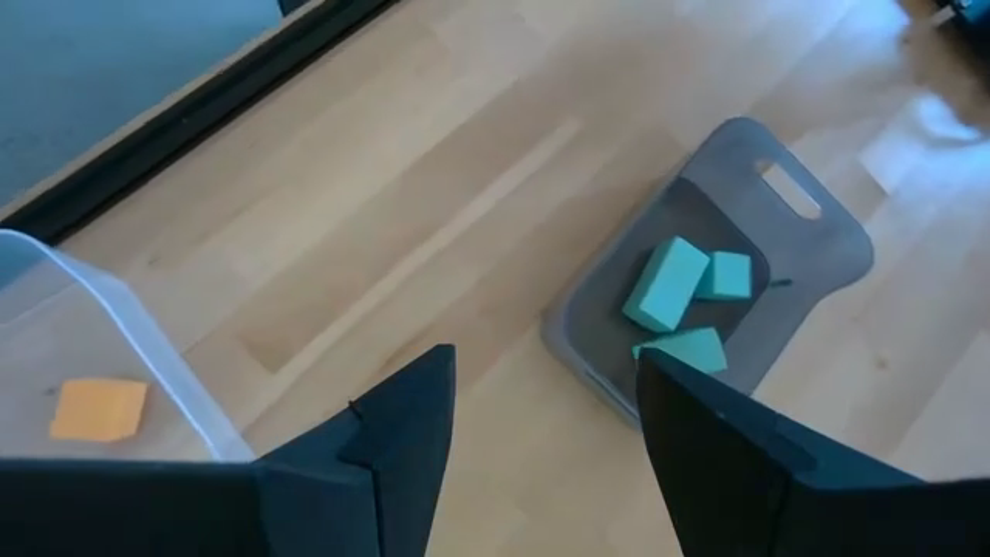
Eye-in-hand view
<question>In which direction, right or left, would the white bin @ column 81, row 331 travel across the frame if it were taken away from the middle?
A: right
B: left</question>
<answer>B</answer>
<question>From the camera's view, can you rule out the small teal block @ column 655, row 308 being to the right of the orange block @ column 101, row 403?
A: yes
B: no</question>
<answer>B</answer>
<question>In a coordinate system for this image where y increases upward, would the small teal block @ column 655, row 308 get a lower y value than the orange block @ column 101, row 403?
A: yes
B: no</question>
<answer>B</answer>
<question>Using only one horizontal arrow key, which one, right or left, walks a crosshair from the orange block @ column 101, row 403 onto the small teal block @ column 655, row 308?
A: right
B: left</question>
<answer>A</answer>
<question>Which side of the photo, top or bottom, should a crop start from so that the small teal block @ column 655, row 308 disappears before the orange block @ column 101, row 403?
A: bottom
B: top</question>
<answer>B</answer>
